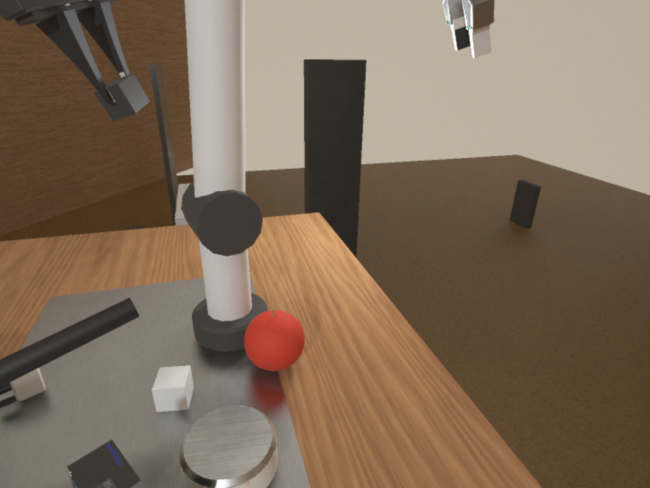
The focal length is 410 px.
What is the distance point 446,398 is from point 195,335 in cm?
32.2

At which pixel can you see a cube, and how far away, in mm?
(124,97), 423 mm

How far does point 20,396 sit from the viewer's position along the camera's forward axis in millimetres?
429

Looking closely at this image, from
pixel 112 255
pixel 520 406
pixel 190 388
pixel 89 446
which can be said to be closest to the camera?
pixel 89 446

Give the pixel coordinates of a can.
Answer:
(229, 457)

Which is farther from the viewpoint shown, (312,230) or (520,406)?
(520,406)

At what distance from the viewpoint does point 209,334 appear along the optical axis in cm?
50.9

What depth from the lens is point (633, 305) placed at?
230.6cm

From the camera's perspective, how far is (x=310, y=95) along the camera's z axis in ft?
7.453

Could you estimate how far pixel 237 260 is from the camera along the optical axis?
19.50 inches

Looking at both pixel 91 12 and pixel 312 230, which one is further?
pixel 312 230

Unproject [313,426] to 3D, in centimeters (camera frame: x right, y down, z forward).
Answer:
(-1.2, 18.8, 42.0)

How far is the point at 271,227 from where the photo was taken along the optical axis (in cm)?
90.5

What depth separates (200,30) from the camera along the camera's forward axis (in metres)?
0.391

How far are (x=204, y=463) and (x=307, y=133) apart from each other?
2.207 metres

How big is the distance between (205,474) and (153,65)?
2.569 m

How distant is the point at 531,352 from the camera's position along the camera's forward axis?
1.926 metres

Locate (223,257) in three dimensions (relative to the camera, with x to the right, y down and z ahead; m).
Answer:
(-0.121, 0.016, 0.486)

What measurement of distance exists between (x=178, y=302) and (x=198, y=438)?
0.968 ft
